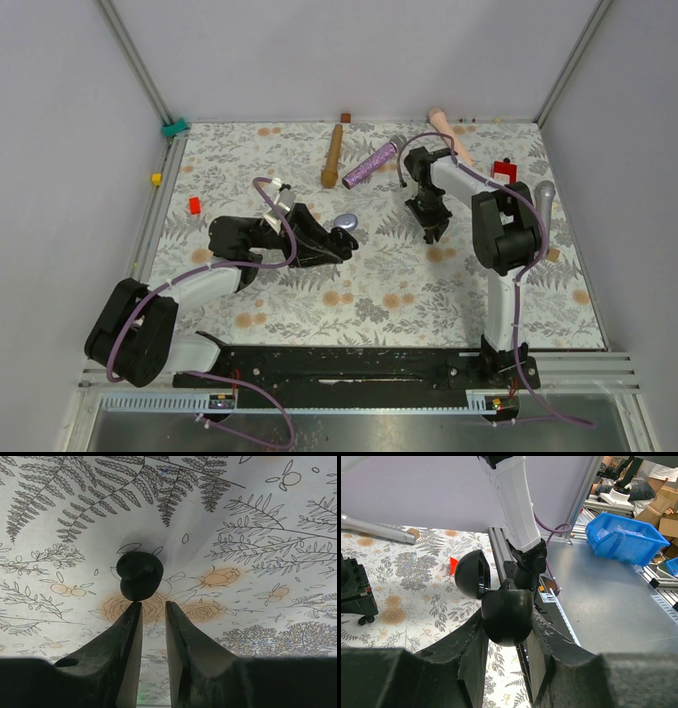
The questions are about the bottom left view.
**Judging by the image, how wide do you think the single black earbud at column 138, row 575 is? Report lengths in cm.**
2.1 cm

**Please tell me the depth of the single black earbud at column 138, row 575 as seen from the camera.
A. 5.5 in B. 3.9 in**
A

